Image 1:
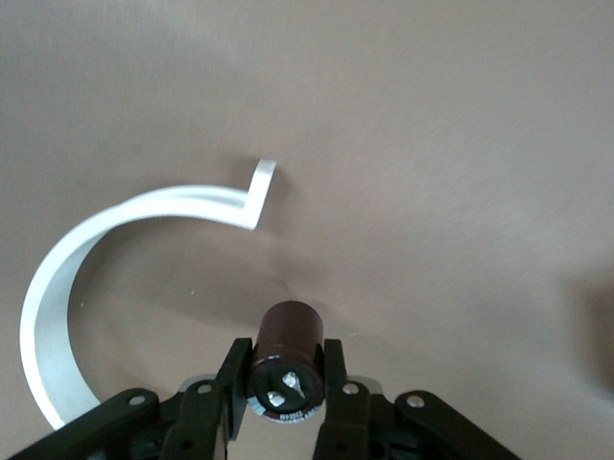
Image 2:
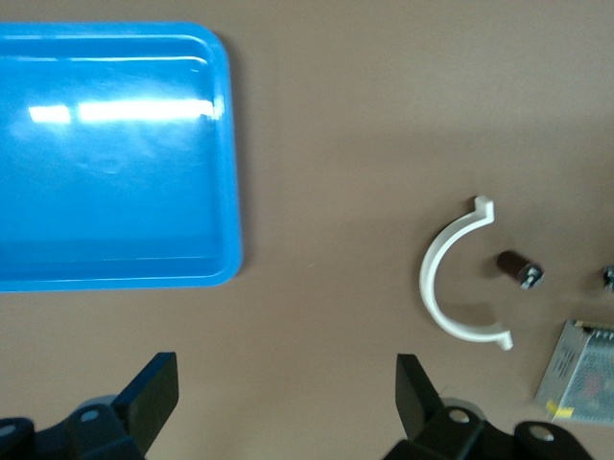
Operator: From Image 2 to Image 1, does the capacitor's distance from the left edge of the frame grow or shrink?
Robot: Shrink.
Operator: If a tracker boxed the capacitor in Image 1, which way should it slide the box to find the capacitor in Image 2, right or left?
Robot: Right.
